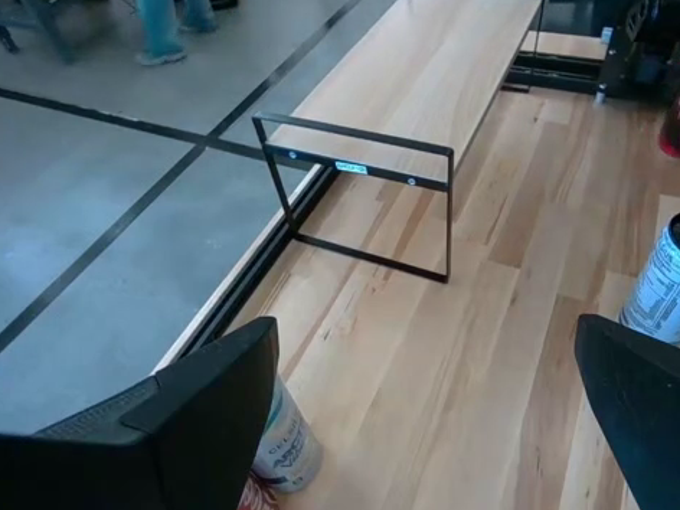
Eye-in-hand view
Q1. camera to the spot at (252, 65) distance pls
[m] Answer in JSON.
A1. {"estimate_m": 2.69}

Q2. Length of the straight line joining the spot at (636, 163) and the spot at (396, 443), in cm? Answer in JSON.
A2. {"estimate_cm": 48}

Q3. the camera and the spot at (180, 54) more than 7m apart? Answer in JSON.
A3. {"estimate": false}

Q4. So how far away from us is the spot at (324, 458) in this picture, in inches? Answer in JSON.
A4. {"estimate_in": 16}

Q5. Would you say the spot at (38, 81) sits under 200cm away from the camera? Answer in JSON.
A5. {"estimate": false}

